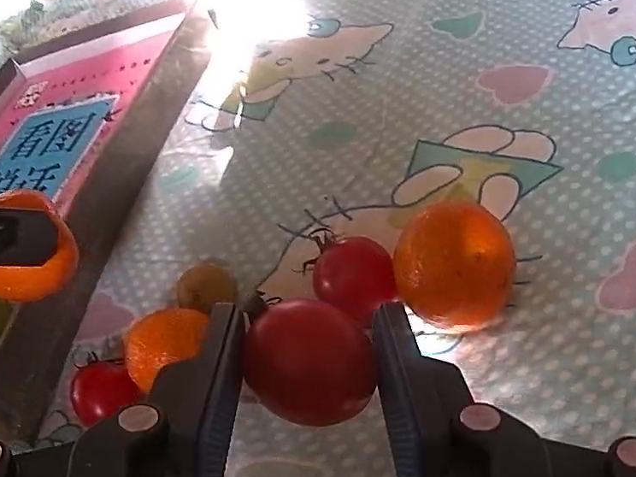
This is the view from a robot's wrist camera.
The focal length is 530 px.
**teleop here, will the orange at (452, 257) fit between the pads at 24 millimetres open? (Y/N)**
N

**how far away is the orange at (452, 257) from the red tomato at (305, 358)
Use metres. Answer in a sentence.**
The straight-line distance between the red tomato at (305, 358) and the orange at (452, 257) is 0.070 metres.

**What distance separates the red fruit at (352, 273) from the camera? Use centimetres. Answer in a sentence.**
From the lens, the red fruit at (352, 273) is about 17.7 centimetres away.

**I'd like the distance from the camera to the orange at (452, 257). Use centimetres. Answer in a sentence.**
The camera sees the orange at (452, 257) at a depth of 15.8 centimetres.

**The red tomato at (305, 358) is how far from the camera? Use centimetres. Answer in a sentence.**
Measured from the camera, the red tomato at (305, 358) is 10.5 centimetres away.

